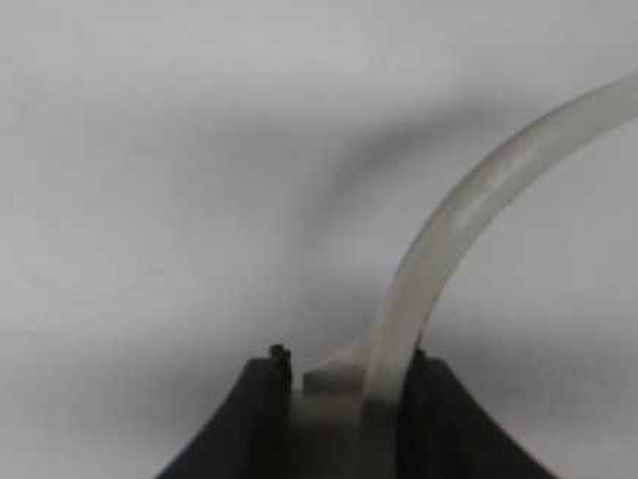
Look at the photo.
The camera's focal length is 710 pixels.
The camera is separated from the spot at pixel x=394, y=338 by 115 mm.
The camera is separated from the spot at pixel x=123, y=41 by 201 mm.
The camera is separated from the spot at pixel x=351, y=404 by 121 mm.
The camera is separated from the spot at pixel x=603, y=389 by 217 mm.
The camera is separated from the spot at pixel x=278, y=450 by 110 mm.
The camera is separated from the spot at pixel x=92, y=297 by 206 mm.
